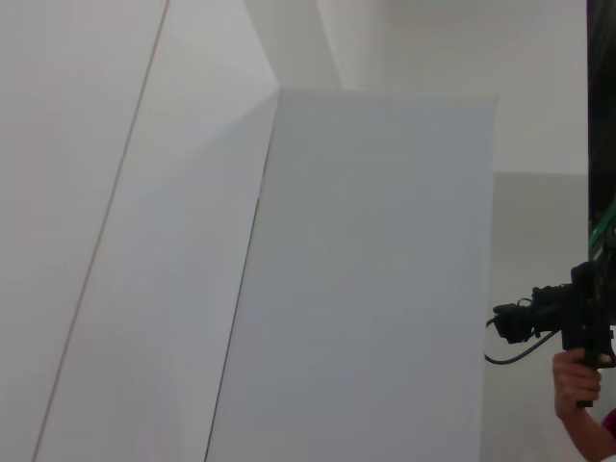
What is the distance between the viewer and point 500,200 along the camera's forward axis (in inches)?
57.95

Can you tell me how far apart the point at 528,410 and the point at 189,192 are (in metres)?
1.279

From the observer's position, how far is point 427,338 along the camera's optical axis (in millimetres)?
856

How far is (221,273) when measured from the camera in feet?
2.799

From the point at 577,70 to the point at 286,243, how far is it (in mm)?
1083

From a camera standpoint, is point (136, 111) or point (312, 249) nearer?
point (136, 111)

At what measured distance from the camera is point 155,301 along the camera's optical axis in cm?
68.8

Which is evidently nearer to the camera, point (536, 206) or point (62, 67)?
point (62, 67)

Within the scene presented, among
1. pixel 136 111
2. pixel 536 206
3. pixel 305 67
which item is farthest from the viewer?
pixel 536 206

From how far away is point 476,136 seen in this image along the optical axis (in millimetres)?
924

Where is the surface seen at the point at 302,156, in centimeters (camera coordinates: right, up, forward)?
(0.2, 12.7, 96.0)

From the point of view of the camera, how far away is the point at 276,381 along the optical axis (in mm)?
865

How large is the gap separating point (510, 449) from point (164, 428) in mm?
1187

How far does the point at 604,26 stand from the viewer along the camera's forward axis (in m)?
2.411

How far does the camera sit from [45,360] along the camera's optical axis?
0.521m

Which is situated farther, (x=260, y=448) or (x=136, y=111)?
(x=260, y=448)

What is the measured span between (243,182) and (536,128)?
3.066 feet

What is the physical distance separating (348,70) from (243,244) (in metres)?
0.743

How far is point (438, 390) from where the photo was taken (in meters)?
0.836

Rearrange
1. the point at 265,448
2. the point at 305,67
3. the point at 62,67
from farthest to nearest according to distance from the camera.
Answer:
the point at 305,67 → the point at 265,448 → the point at 62,67

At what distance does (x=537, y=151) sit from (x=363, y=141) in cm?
73.2

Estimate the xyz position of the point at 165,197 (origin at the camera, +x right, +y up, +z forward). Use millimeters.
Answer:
(-161, 43, 692)

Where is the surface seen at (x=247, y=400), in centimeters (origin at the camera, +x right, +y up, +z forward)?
(-7.9, -24.5, 86.1)
